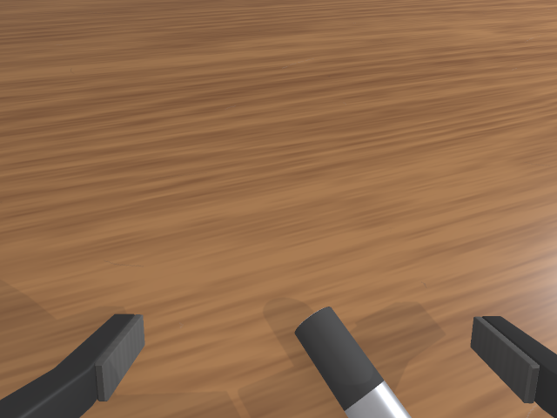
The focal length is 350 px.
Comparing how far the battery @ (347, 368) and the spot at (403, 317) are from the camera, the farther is the spot at (403, 317).
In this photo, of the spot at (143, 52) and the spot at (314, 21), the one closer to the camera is the spot at (143, 52).
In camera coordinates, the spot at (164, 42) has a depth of 22.3 centimeters.
